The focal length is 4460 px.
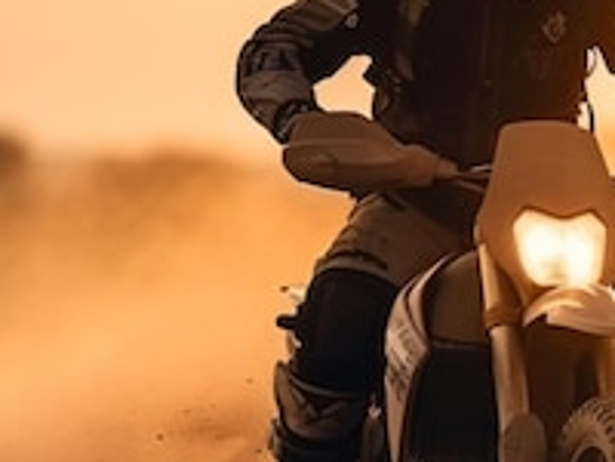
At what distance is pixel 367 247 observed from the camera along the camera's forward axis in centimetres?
1418

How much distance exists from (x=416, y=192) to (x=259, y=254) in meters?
9.39

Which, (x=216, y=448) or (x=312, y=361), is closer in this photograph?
(x=312, y=361)

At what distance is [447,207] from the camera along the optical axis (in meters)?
14.2

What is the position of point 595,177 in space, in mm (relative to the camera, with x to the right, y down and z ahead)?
(847, -159, 13118)

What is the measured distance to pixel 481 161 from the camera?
14.1 meters

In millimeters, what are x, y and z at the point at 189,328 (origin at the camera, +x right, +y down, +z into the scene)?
(-554, 454, 20919)

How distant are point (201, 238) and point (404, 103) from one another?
32.5 feet

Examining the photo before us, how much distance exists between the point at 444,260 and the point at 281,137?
0.64m

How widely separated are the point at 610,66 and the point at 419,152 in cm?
148

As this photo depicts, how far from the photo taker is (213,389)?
1911 centimetres

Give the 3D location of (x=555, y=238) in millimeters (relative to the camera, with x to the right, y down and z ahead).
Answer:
(722, 22, 13004)

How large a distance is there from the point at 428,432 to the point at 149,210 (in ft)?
39.6

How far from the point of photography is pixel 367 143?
13.3 meters

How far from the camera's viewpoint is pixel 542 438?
42.3ft

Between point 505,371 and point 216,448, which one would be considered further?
point 216,448

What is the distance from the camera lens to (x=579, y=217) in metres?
13.0

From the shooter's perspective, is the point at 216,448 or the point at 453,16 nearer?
the point at 453,16

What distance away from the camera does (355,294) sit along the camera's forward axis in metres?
14.1

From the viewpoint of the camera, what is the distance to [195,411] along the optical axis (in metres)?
18.7

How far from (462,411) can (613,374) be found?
2.19 ft
